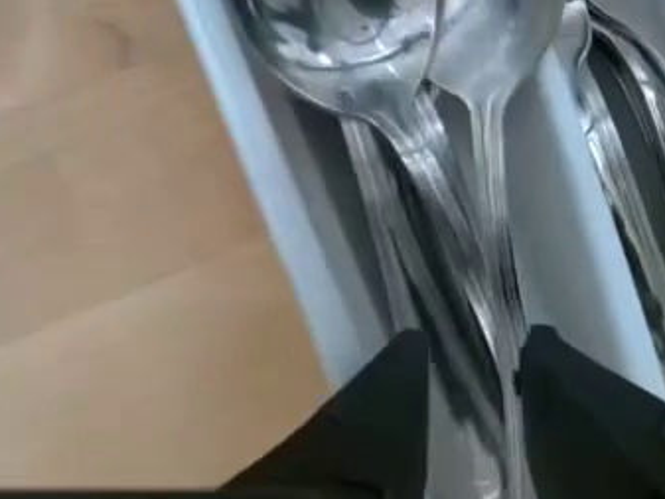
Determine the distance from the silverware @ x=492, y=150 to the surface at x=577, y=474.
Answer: 8 centimetres
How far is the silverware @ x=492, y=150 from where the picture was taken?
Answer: 13 centimetres
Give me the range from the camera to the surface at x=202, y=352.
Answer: 14 centimetres
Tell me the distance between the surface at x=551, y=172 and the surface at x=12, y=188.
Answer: 11 centimetres
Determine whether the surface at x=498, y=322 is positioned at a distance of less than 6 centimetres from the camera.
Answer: No
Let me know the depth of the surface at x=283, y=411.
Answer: 14 centimetres
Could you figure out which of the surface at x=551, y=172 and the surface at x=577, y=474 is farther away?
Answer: The surface at x=551, y=172
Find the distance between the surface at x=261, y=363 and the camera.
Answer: 14 centimetres
